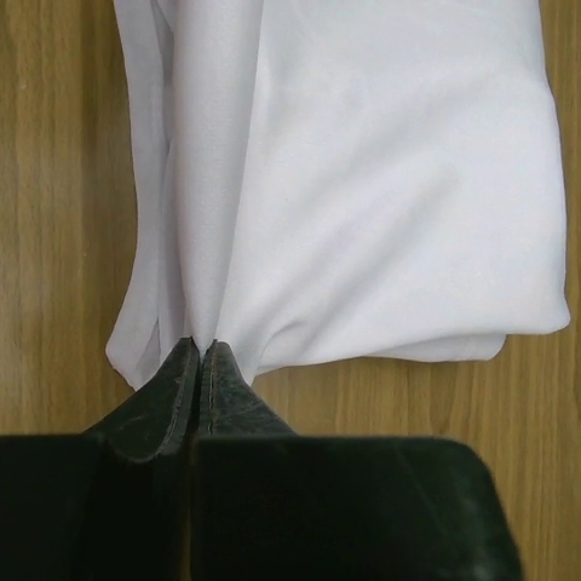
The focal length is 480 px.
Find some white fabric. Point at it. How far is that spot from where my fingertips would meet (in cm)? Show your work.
Where the fingertips would meet: at (205, 349), depth: about 14.9 cm
White fabric: at (347, 166), depth: about 16.8 cm
Forward = object depth - fingertip depth = 16.8 - 14.9 = 1.9 cm
Right of the fingertips: about 5.0 cm
Down from the fingertips: about -6.3 cm
Straight-line distance = sqrt(forward^2 + right^2 + down^2) = sqrt(1.9^2 + 5.0^2 + (-6.3)^2) = 8.3 cm
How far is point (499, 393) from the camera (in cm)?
24.0
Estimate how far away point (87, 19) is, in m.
0.178
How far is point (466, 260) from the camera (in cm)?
18.0
